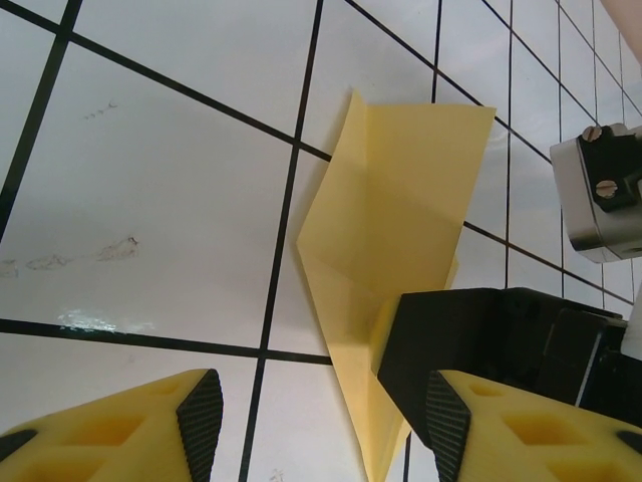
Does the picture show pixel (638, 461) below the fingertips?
yes
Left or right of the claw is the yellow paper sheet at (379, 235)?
right
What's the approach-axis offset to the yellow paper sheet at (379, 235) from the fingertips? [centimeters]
~12.9 centimeters
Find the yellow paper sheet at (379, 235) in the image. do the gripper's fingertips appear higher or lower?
lower
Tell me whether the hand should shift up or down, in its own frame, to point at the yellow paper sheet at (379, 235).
down
